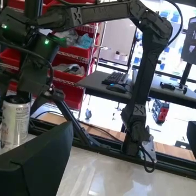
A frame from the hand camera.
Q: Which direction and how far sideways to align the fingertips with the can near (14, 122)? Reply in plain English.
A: The off-center distance of the can near (14, 122) from the gripper centerline is 241 mm to the left.
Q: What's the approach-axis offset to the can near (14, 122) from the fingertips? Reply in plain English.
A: The gripper's remaining advance to be level with the can near (14, 122) is 259 mm.
